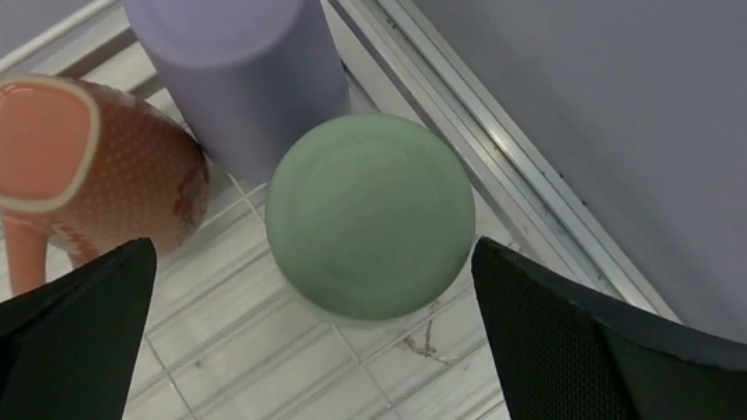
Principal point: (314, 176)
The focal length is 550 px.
From the gripper's fingertips, what is the position of the salmon mug, in millimeters? Axes: x right, y down, z forward.
-79, -20, 42
The light green cup's position minus the fingertip position, in camera axes x right, y down, z forward, units of millimeters: what is it?
17, -10, 8
